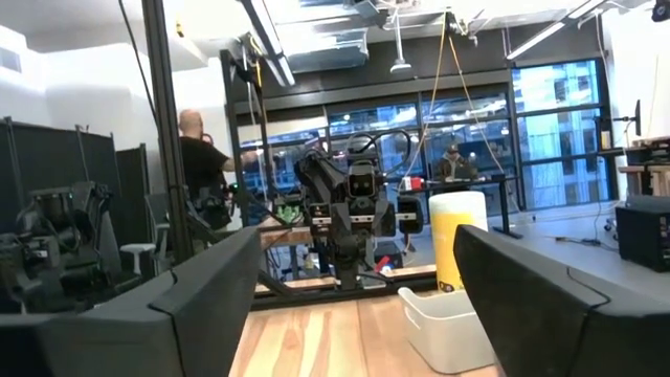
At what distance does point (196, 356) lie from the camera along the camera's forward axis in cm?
6.6

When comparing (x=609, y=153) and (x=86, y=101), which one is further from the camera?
(x=609, y=153)

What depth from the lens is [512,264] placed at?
79 mm

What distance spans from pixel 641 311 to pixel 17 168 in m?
3.119

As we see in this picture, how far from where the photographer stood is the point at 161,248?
9.599 feet

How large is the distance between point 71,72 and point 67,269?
388.6 centimetres

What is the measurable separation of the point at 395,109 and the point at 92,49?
3.586 metres

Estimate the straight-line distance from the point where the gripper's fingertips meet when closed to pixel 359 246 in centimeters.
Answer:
66.2

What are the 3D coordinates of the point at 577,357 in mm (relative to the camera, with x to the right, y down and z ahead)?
(45, 31, 62)

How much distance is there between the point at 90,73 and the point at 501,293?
4.574m

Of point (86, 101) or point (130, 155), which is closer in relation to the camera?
point (130, 155)

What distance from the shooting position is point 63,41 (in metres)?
3.578

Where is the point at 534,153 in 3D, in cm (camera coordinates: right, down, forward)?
(274.2, -45.0, 461.6)

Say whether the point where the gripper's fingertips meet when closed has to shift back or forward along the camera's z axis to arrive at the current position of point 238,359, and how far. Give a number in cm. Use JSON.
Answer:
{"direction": "forward", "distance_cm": 44.8}

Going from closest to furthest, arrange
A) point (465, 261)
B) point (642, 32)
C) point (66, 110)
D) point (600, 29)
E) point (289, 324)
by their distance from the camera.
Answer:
point (465, 261), point (289, 324), point (66, 110), point (642, 32), point (600, 29)

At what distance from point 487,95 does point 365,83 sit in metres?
1.649

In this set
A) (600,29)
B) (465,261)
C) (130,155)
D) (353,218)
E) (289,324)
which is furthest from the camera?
(600,29)

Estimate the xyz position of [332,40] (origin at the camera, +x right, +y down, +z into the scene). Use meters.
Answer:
(-0.004, -1.789, 4.176)

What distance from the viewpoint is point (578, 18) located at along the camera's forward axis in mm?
4279

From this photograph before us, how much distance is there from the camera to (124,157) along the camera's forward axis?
3.211 meters

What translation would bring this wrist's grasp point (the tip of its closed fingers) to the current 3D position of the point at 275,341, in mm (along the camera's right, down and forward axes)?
(-111, 257, 494)

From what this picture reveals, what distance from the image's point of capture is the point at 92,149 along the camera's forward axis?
3.070 meters

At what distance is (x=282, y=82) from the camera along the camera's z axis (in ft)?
15.132

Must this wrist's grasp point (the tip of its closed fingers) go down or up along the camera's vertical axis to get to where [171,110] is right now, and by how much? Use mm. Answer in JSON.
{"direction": "up", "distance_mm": 186}

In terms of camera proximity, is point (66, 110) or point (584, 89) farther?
point (584, 89)

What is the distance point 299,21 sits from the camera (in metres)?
3.819

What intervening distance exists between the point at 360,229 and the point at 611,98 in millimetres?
5196
